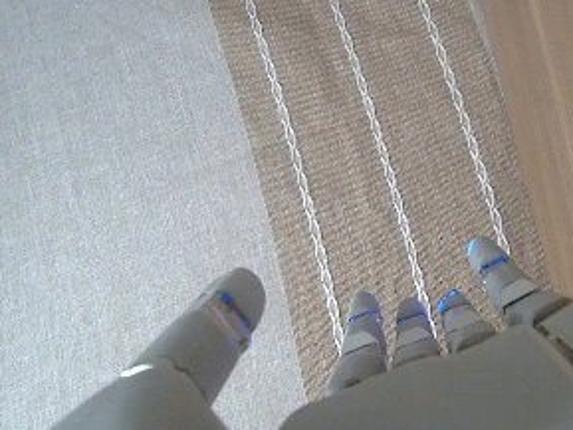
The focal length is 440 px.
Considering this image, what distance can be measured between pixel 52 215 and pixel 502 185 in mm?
565

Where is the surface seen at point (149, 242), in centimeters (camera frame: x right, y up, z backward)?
(-15.8, -3.4, -60.5)

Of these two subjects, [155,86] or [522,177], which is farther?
[155,86]

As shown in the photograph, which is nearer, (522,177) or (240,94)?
(522,177)

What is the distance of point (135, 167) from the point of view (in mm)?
635

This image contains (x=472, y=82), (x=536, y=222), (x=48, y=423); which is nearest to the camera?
(x=536, y=222)

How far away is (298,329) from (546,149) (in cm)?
32.0

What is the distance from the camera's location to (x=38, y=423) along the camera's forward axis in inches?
23.64

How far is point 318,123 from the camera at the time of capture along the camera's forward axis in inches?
22.25

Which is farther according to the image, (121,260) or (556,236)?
(121,260)

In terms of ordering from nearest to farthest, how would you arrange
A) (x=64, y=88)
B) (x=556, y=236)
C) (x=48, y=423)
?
(x=556, y=236)
(x=48, y=423)
(x=64, y=88)

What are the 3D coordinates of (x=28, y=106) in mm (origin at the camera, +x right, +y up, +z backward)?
(-326, 129, -707)

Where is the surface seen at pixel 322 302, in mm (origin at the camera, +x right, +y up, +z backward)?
(45, -93, -514)

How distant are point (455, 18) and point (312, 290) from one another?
354 millimetres

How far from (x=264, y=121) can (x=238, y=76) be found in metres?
0.069

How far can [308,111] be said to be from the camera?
1.880 ft

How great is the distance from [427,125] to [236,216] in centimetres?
25.3

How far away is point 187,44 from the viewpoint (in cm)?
65.0

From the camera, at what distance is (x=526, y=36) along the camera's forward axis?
0.374m

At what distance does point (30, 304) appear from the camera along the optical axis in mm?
639

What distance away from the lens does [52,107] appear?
69.5 centimetres

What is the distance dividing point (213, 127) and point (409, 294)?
31.6 cm

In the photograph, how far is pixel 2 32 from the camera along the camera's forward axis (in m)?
0.746
